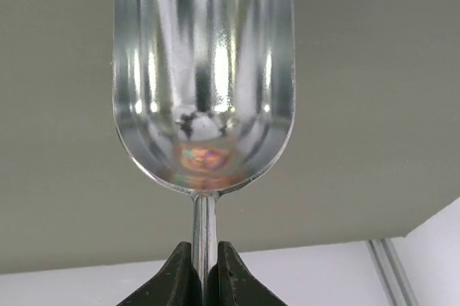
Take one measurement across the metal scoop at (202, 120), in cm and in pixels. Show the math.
Actual size ≈ 5.4 cm
Edge pixels: (115, 120), (292, 120)
Apparent size = 292 - 115 = 177 px
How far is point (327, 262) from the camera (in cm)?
64.7
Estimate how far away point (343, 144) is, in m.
0.369
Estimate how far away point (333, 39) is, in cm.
25.6
